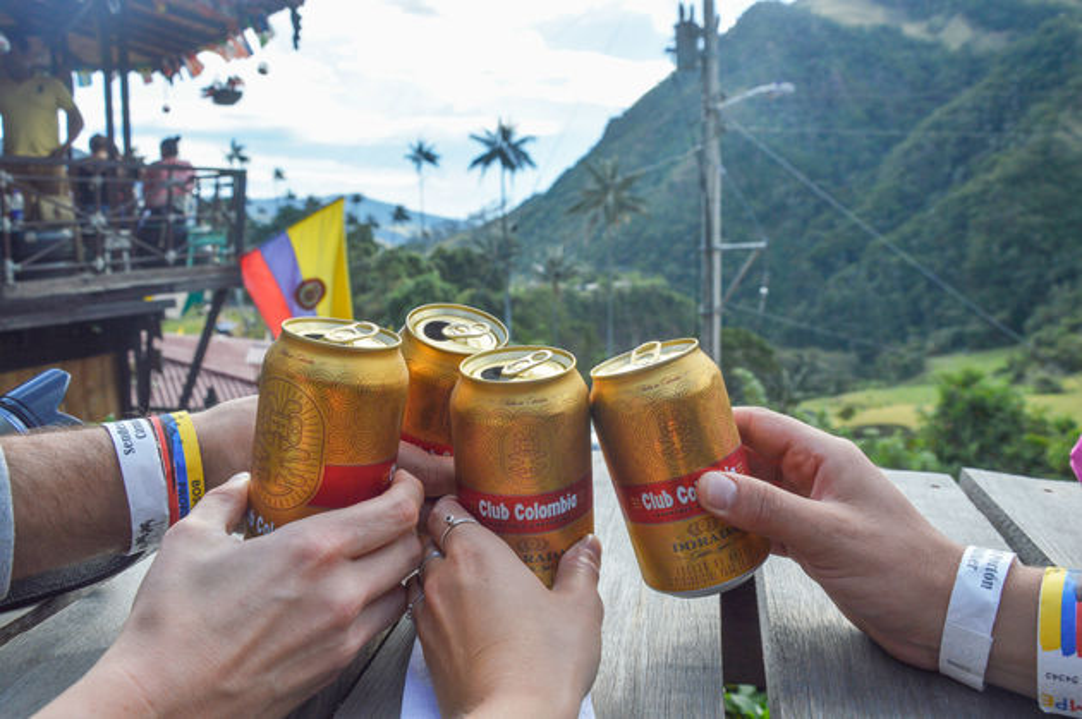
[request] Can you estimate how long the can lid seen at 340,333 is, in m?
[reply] 0.055
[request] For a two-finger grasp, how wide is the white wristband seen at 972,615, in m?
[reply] 0.022
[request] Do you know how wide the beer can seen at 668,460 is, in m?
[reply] 0.060
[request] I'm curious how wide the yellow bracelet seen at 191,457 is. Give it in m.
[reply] 0.009
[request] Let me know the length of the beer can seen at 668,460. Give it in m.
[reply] 0.116
